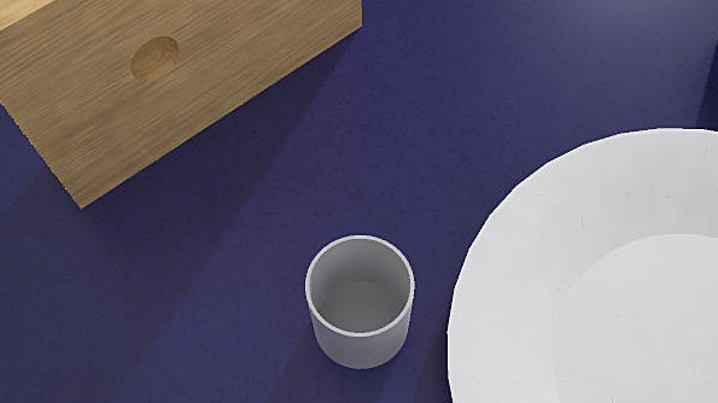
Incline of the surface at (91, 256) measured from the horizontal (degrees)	0
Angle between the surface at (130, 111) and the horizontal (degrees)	90
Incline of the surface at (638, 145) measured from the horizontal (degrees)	21
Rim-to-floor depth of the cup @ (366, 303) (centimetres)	5.3
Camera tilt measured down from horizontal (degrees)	62
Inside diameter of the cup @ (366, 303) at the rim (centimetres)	4.7
